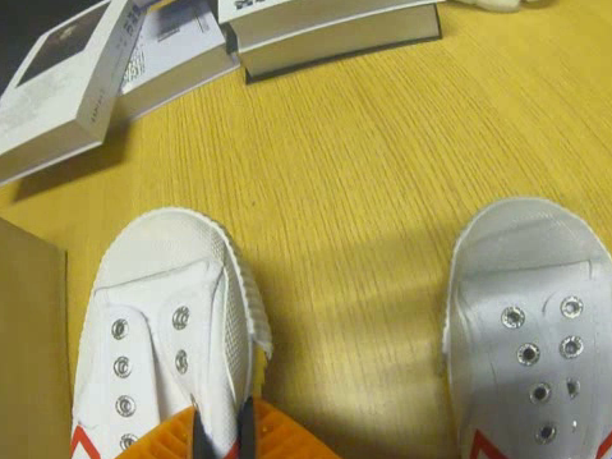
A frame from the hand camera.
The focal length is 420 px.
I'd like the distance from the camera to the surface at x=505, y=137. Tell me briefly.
From the viewpoint of this photo, the surface at x=505, y=137 is 23.4 cm away.

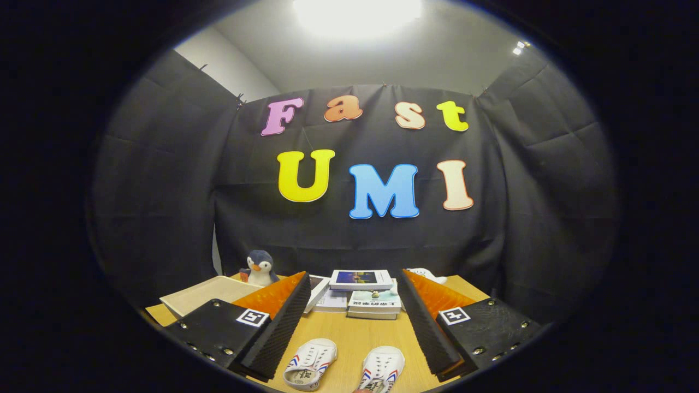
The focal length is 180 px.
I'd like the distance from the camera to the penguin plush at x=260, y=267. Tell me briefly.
From the viewpoint of this photo, the penguin plush at x=260, y=267 is 56.0 cm away.

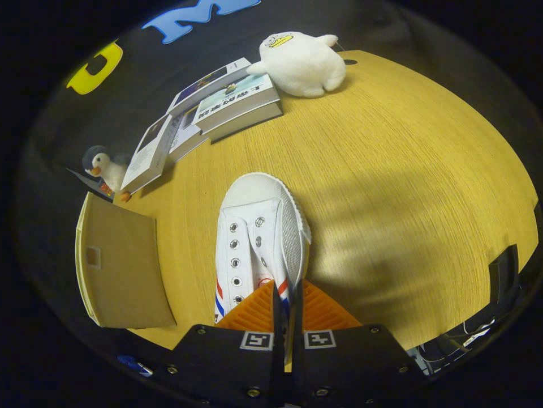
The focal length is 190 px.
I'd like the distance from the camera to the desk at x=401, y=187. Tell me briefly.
From the viewpoint of this photo, the desk at x=401, y=187 is 17.6 cm away.

